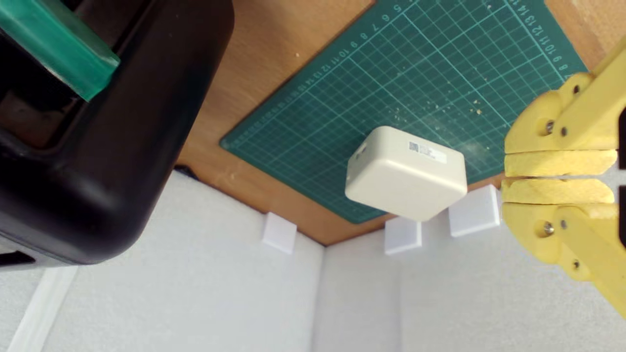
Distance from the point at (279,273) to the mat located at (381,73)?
45.0 cm
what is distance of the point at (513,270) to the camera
49.3 cm
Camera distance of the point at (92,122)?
20.4 cm
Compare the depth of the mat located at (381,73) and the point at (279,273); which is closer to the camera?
the mat located at (381,73)
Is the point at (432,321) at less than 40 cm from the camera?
nope
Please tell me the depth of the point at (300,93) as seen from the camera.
46.7 cm
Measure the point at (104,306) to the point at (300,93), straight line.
40.9 cm
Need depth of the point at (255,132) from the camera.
54.3 cm
